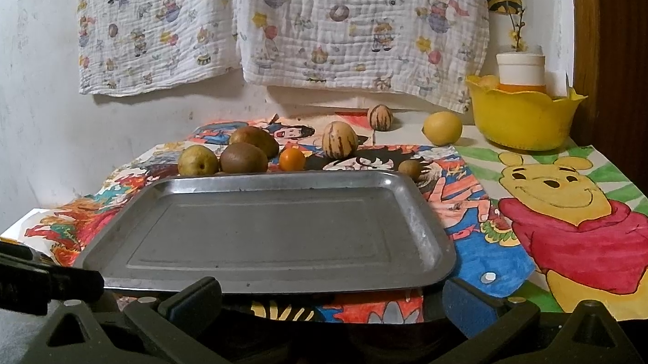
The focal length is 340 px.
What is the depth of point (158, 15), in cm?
62.9
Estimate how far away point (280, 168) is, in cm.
46.9
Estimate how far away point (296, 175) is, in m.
0.387
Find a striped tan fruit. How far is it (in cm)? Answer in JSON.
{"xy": [339, 137], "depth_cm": 47.1}
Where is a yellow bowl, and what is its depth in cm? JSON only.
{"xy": [525, 120], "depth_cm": 44.1}
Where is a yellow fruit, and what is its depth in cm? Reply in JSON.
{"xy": [443, 126], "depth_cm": 50.7}
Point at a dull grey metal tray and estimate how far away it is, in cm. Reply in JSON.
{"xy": [306, 232], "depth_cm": 30.4}
